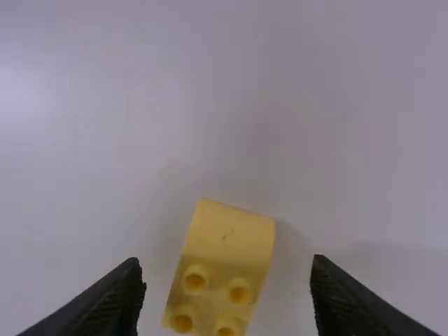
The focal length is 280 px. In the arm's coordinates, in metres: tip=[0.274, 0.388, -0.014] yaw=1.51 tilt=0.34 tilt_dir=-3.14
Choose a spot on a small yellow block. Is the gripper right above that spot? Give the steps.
Small yellow block: pixel (225, 260)
Spot straight below the gripper: (226, 271)
Offset right in the picture ≈ 0.000 m
Offset up in the picture ≈ 0.005 m
Picture right, in the arm's axes = (cos(yaw), sin(yaw)) = (cos(1.51), sin(1.51)) = (0.061, 0.998)
Picture up, in the arm's axes = (-sin(yaw), cos(yaw)) = (-0.998, 0.061)
Move = offset right × picture right + offset up × picture up = 0.000 × (0.061, 0.998) + 0.005 × (-0.998, 0.061) = (-0.005, 0.000) m
New position = tip + move = (0.274, 0.388) + (-0.005, 0.000) = (0.269, 0.388) m
Distance to move = √((-0.005)² + 0.000²) = 0.005 m
Lined up (within 0.02 m)? 0.005 < 0.02, so yes
